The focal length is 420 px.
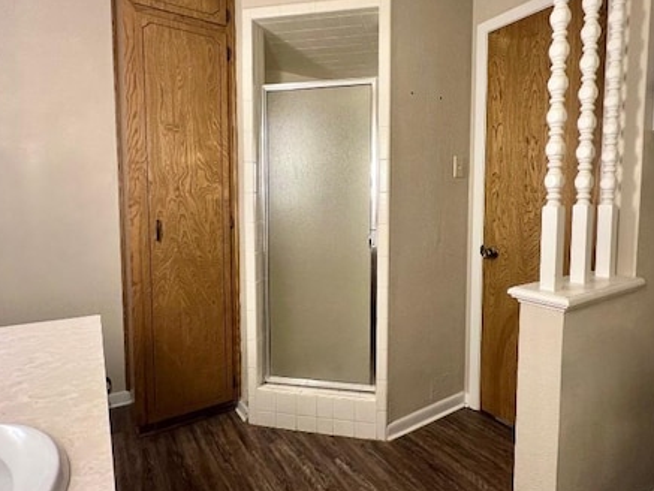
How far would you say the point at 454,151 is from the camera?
2206 millimetres

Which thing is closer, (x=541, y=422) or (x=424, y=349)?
(x=541, y=422)

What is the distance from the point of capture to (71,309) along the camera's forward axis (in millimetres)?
2322

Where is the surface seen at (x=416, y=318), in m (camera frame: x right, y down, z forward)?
(0.47, 0.37, 2.16)

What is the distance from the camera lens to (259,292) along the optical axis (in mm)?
2237

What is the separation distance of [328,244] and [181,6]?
1.39 metres

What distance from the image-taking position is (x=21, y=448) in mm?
652

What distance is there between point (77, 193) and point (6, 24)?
2.76 feet

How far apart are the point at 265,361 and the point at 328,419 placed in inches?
17.7

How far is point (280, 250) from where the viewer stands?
232 cm

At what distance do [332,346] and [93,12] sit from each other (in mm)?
2170

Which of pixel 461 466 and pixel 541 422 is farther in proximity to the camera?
pixel 461 466

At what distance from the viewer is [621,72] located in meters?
1.30

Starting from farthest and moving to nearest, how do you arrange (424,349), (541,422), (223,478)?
(424,349), (223,478), (541,422)

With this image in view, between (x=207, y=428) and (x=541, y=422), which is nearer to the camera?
(x=541, y=422)

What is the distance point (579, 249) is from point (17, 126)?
253 cm

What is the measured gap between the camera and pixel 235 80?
2.22 m

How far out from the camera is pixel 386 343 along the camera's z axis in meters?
2.07

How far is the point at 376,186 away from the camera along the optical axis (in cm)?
205

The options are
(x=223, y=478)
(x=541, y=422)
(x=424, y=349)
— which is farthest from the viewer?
(x=424, y=349)

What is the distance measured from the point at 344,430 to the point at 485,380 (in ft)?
2.66

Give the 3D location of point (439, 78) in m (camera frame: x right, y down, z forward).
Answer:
(0.58, -0.86, 2.10)

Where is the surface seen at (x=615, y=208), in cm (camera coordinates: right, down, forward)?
(96, -12, 133)
